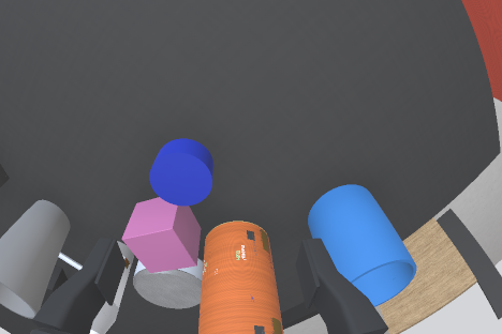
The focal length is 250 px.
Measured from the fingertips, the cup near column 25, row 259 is 17.8 centimetres away.
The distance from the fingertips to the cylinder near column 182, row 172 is 7.9 centimetres.
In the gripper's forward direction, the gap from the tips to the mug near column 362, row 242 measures 3.2 centimetres.
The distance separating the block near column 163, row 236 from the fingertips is 7.7 centimetres.
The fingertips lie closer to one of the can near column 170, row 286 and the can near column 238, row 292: the can near column 238, row 292.
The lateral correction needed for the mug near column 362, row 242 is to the right.
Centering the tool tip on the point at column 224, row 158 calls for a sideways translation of 0.8 centimetres right.
